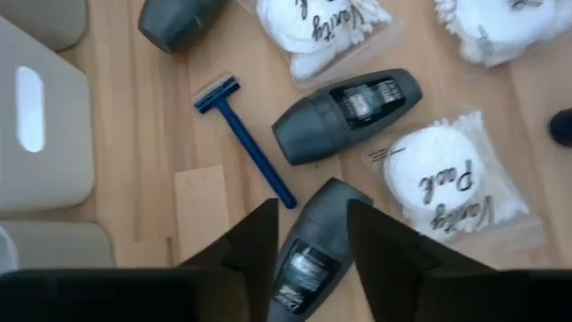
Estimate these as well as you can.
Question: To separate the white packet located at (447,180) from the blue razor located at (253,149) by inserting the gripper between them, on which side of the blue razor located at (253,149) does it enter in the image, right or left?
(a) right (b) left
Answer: a

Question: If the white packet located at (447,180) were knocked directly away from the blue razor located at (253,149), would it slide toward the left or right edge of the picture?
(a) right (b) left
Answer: a

